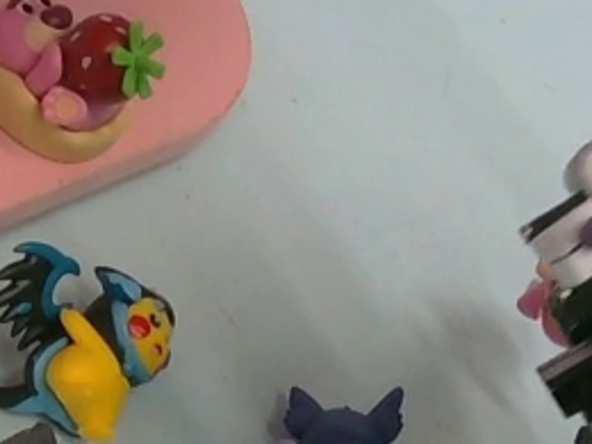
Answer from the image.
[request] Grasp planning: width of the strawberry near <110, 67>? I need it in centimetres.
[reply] 3.2 cm
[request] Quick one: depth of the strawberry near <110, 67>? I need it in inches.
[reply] 12.1 in
